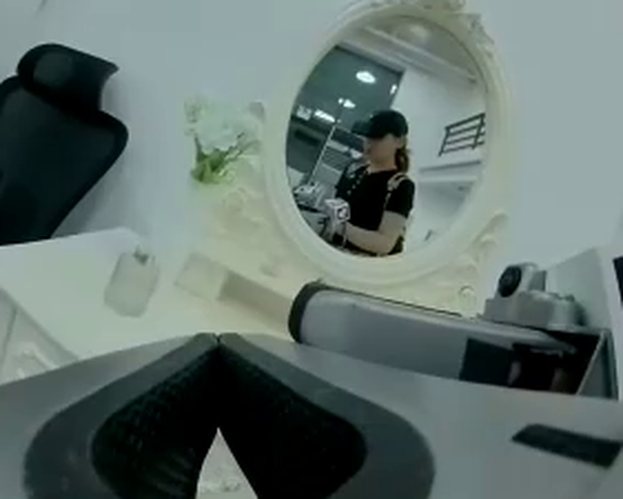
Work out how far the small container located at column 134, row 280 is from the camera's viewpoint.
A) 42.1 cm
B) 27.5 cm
A
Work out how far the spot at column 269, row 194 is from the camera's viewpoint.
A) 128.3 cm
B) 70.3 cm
B
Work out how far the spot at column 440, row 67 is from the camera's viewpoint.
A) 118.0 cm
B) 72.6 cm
B
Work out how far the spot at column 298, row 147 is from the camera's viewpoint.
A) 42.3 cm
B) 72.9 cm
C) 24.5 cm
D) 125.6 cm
B
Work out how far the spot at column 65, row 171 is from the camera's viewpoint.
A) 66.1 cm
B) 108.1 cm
A
